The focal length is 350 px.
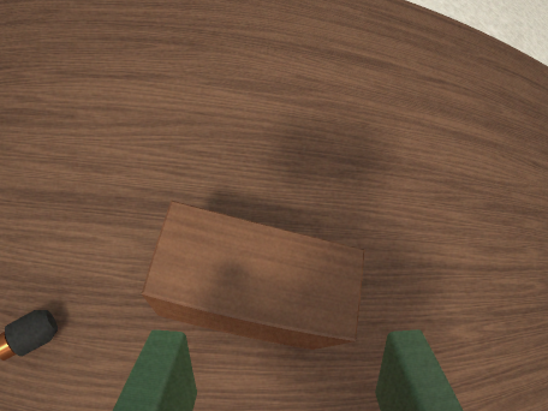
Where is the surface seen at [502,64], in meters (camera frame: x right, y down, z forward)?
(0.323, -0.205, 0.402)

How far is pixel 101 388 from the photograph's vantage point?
157 mm

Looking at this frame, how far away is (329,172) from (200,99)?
110mm

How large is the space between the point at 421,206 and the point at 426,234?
2.4cm

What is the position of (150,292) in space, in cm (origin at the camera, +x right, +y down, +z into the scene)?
(-4.8, 3.3, 12.8)

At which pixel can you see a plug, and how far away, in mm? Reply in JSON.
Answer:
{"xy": [24, 334], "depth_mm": 143}

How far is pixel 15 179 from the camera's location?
0.640ft

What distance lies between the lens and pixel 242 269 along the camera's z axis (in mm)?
140

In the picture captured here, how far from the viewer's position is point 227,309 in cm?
13.2

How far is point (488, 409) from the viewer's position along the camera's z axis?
19.0 cm

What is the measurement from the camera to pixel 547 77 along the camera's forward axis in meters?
0.440

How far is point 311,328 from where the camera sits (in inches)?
5.32

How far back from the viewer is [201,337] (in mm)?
182

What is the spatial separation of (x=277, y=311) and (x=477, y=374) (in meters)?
0.175

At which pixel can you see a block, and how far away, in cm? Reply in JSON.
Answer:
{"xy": [254, 279], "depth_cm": 13.9}
